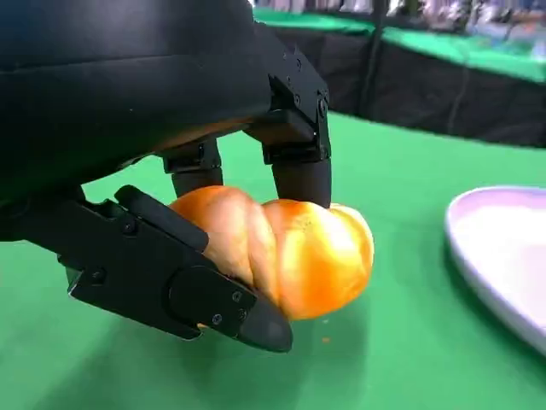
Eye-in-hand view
distance point (231, 272) and the bread at (299, 253)
Report lengths in mm. Format: JSON
Answer: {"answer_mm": 30}
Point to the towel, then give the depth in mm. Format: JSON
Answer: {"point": null, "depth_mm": null}
